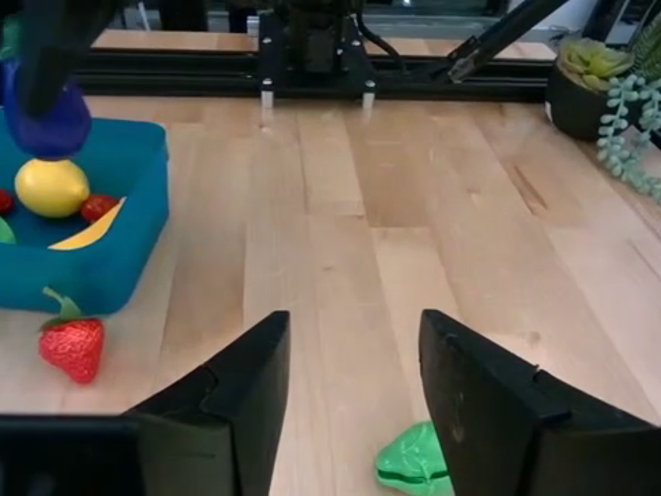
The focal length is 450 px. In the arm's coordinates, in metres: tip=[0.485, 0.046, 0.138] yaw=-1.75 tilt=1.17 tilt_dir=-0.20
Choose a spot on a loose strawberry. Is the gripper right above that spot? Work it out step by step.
Loose strawberry: at (73, 346)
Going straight down, the gripper lands: below the picture
Error right in the picture ≈ -0.132 m
Error up in the picture ≈ 0.066 m
Picture right, in the arm's axes = (cos(yaw), sin(yaw)) = (cos(-1.75), sin(-1.75)) = (-0.178, -0.984)
Picture up, in the arm's axes = (-sin(yaw), cos(yaw)) = (0.984, -0.178)
Move = error right · picture right + error up · picture up = -0.132 · (-0.178, -0.984) + 0.066 · (0.984, -0.178) = (0.088, 0.118) m
Target = tip + move = (0.485, 0.046) + (0.088, 0.118) = (0.573, 0.164) m
Distance to move = √(0.088² + 0.118²) = 0.147 m
Lined up (within 0.02 m)? 0.147 ≥ 0.02, so no
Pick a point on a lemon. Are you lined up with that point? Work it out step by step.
Lemon: at (53, 189)
Going straight down, the gripper lands: below the picture
Error right in the picture ≈ -0.185 m
Error up in the picture ≈ 0.178 m
Picture right, in the arm's axes = (cos(yaw), sin(yaw)) = (cos(-1.75), sin(-1.75)) = (-0.178, -0.984)
Picture up, in the arm's axes = (-sin(yaw), cos(yaw)) = (0.984, -0.178)
Move = error right · picture right + error up · picture up = -0.185 · (-0.178, -0.984) + 0.178 · (0.984, -0.178) = (0.208, 0.150) m
Target = tip + move = (0.485, 0.046) + (0.208, 0.150) = (0.693, 0.196) m
Distance to move = √(0.208² + 0.150²) = 0.256 m
Lined up (within 0.02 m)? 0.256 ≥ 0.02, so no
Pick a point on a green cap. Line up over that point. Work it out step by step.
Green cap: at (11, 37)
Going straight down, the gripper lands: below the picture
Error right in the picture ≈ -0.143 m
Error up in the picture ≈ 0.135 m
Picture right, in the arm's axes = (cos(yaw), sin(yaw)) = (cos(-1.75), sin(-1.75)) = (-0.178, -0.984)
Picture up, in the arm's axes = (-sin(yaw), cos(yaw)) = (0.984, -0.178)
Move = error right · picture right + error up · picture up = -0.143 · (-0.178, -0.984) + 0.135 · (0.984, -0.178) = (0.158, 0.117) m
Target = tip + move = (0.485, 0.046) + (0.158, 0.117) = (0.643, 0.163) m
Distance to move = √(0.158² + 0.117²) = 0.197 m
Lined up to begin with (within 0.02 m)? 0.197 ≥ 0.02, so no
